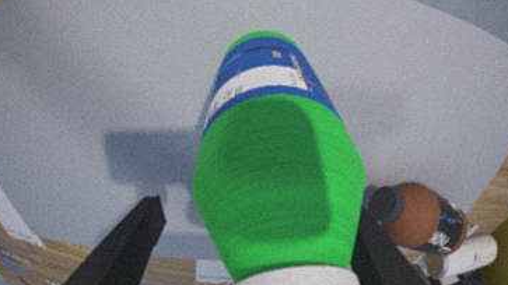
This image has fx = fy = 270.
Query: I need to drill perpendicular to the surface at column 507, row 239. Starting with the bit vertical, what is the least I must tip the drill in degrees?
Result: 76
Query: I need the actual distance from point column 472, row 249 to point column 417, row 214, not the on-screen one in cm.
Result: 23.1
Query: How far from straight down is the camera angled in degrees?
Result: 36
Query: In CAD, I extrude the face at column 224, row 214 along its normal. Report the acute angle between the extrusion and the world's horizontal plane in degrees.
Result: 25
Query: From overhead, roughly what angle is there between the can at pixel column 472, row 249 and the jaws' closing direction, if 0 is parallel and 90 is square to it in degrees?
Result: 6
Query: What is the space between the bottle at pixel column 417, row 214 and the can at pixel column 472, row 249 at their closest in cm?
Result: 7.8
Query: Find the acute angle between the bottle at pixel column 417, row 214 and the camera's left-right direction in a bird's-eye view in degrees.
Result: 29
